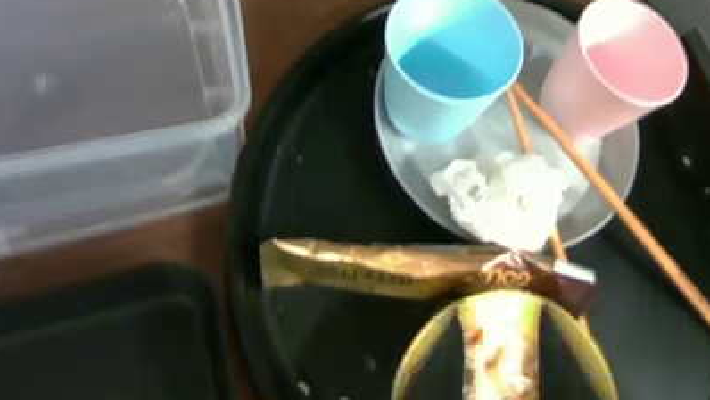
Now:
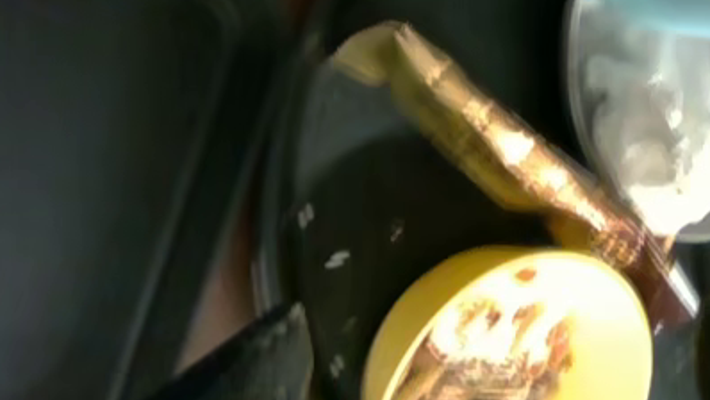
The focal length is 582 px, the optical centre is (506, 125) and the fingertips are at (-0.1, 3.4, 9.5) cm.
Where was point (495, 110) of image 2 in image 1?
[358, 249]
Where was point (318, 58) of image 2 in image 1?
[253, 291]
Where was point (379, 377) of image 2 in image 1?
out of view
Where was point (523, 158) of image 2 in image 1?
[398, 263]
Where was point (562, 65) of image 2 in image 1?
[411, 195]
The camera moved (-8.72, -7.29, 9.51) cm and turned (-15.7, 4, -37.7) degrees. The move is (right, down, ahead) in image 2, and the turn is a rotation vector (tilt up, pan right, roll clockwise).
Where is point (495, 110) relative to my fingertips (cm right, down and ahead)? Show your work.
Match in image 1: (358, 249)
Lens distortion: small
Corrected for the turn = (358, 249) rotated by (15.7, -4, 37.7) degrees = (321, -32)
Shift in x = 321 - 495 = -174 px
Pixels from centre = 321 - 506 = -185 px
Depth = (focal length × move right - pixels from centre × move ahead) / shift = (582 × (-8.72) - (-185) × 9.51) / (-174) = (-5075.04 - (-1759.35)) / (-174) = -3315.69 / (-174) = 19.1 cm
Right of the camera = (x - centre x) × depth / focal length = (495 - 506) × 19.1 / 582 = -0.4 cm
Down from the camera = (y - centre y) × depth / focal length = (110 - 125) × 19.1 / 582 = -0.5 cm
Offset = (right, down, depth) - fingertips = (-0.4, -0.5, 19.1) - (-0.1, 3.4, 9.5) = (-0.3, -3.9, 9.6) cm
If I closed now, would that point be between the fingertips? no
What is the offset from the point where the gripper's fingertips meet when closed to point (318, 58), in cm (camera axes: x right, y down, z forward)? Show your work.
Match in image 1: (253, 291)
Lens distortion: small
Corrected for the turn = (253, 291) rotated by (15.7, -4, 37.7) degrees = (206, -66)
Shift in y = -66 - 58 = -124 px
Pixels from centre = -66 - 125 = -191 px
Depth = (focal length × move down - pixels from centre × move ahead) / shift = (582 × (-7.29) - (-191) × 9.51) / (-124) = (-4242.78 - (-1816.41)) / (-124) = -2426.37 / (-124) = 19.6 cm
Right of the camera = (x - centre x) × depth / focal length = (318 - 506) × 19.6 / 582 = -6.3 cm
Down from the camera = (y - centre y) × depth / focal length = (58 - 125) × 19.6 / 582 = -2.3 cm
Offset = (right, down, depth) - fingertips = (-6.3, -2.3, 19.6) - (-0.1, 3.4, 9.5) = (-6.2, -5.7, 10.1) cm
If I closed now, would that point be between the fingertips? no
